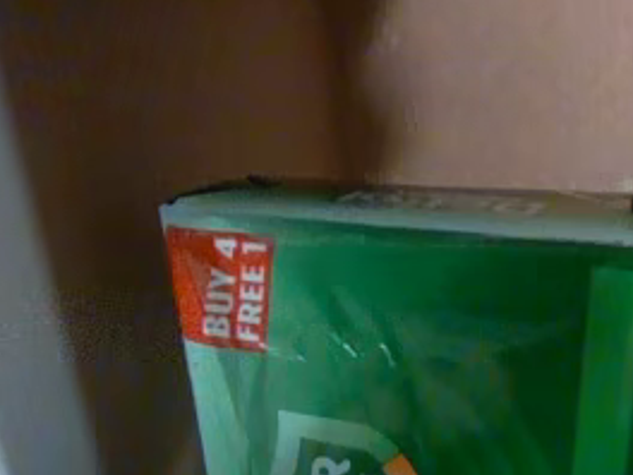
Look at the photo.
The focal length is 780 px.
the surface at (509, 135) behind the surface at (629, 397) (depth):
8 centimetres.
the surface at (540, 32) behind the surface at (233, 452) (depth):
6 centimetres.
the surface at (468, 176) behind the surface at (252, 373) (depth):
7 centimetres.
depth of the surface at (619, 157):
13 centimetres.
